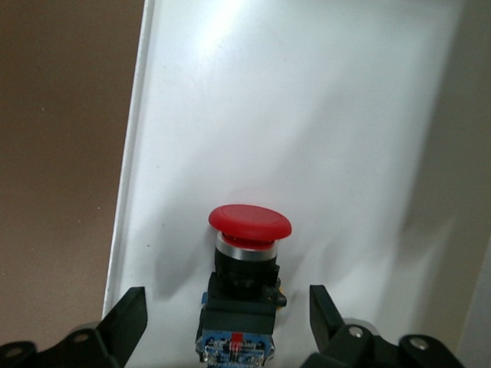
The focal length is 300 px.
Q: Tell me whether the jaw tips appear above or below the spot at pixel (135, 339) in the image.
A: The jaw tips appear above the spot at pixel (135, 339) in the image.
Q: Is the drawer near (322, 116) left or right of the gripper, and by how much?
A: Approximately 5.0 cm right.
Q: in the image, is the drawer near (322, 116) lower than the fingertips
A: No.
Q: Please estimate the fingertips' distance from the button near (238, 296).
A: I estimate 3.2 cm.
